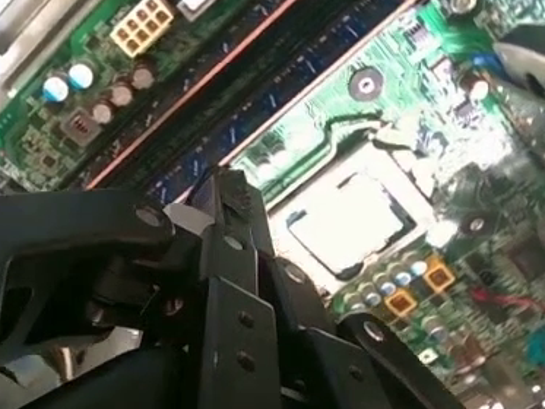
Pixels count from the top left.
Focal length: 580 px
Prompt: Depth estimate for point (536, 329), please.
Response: roughly 26.6 centimetres

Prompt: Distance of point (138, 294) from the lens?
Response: roughly 10.7 centimetres

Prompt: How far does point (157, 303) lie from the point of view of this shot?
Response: roughly 10.7 centimetres

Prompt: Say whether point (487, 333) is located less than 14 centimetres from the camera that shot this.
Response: nope

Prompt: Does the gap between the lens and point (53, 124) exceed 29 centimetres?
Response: nope

